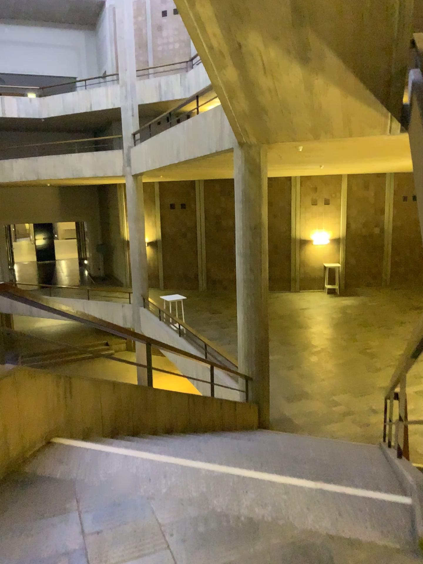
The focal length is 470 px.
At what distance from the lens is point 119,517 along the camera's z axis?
2006 millimetres

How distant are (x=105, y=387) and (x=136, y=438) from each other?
0.42 m

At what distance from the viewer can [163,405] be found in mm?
4254

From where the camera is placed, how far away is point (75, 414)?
117 inches

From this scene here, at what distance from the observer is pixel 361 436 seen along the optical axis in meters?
4.51

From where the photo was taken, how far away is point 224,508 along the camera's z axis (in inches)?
80.7

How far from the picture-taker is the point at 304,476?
2.30 meters

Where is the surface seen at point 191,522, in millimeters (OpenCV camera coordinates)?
(-79, 1035, 1970)

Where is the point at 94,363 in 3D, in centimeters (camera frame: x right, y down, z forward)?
(-82, 62, 331)

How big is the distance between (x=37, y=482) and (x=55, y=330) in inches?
36.3

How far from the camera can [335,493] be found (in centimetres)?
214

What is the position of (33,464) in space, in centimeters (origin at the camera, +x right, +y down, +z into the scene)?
(-92, 98, 244)

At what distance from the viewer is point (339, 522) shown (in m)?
1.94

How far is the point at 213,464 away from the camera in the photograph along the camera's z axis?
2412mm
